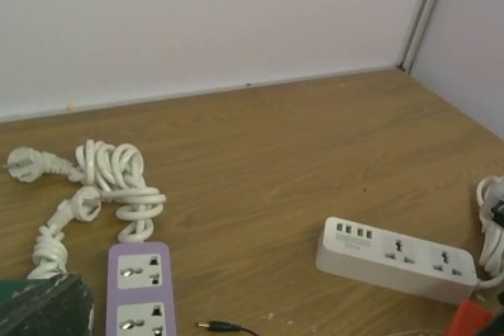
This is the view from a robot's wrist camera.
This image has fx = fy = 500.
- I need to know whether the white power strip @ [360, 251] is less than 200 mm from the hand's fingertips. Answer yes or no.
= No
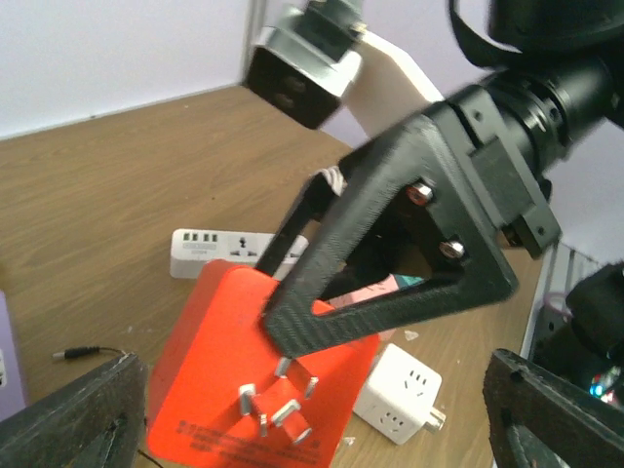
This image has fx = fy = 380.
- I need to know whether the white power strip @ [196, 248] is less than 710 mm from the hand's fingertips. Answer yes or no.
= Yes
